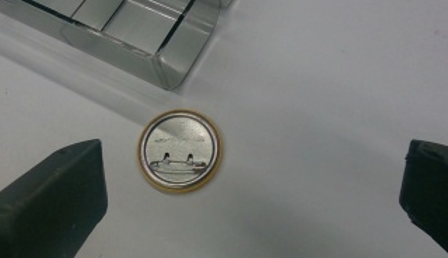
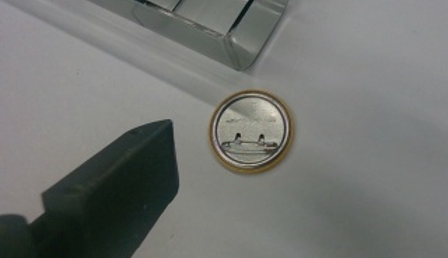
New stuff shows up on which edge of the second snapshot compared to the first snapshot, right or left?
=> left
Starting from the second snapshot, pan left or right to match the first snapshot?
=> right
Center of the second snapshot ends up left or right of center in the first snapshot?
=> left
